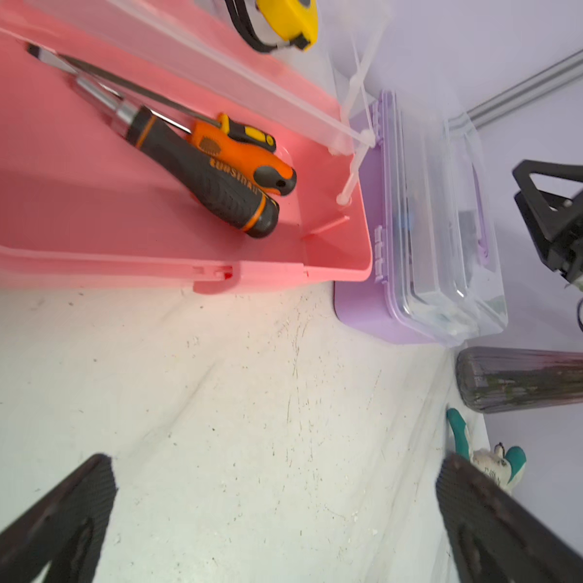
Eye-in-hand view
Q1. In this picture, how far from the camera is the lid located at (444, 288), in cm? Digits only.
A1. 28

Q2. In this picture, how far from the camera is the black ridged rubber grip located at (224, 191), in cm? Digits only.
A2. 24

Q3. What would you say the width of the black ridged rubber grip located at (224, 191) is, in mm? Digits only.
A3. 27

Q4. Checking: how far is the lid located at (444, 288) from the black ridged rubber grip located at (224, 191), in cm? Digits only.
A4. 20

